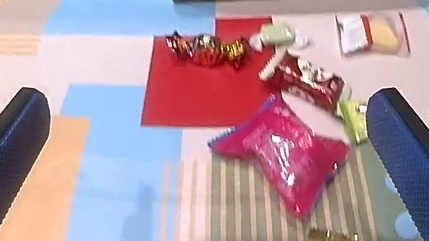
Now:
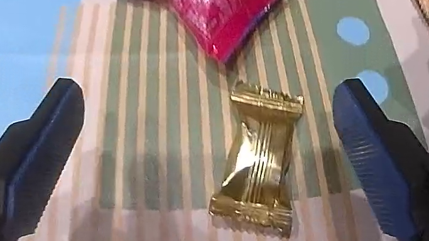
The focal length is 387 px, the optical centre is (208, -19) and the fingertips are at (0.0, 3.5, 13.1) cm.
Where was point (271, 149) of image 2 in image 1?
out of view
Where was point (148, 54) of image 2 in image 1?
[241, 204]
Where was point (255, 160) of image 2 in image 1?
out of view
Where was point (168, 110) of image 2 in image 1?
out of view
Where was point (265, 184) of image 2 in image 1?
out of view
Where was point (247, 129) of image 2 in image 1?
out of view
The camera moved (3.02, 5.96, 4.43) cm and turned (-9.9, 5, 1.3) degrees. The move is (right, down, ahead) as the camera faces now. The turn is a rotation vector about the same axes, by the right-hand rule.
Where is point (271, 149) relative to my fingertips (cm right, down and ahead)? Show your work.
Match in image 1: out of view, so can't triangulate
Depth ≈ 12.7 cm
Right of the camera ≈ 2.2 cm
Down from the camera ≈ 6.0 cm
From the fingertips = (right, down, depth) - fingertips = (2.2, 6.0, 12.7) - (0.0, 3.5, 13.1) = (2.2, 2.5, -0.4) cm
Between the fingers? no
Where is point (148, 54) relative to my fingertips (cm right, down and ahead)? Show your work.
Match in image 1: (241, 204)
Lens distortion: too large to triangulate
Depth ≈ 16.8 cm
Right of the camera = (x - centre x) × depth / focal length = (148 - 208) × 16.8 / 387 = -2.6 cm
Down from the camera = (y - centre y) × depth / focal length = (54 - (-19)) × 16.8 / 387 = 3.2 cm
From the fingertips = (right, down, depth) - fingertips = (-2.6, 3.2, 16.8) - (0.0, 3.5, 13.1) = (-2.6, -0.3, 3.7) cm
Between the fingers? no
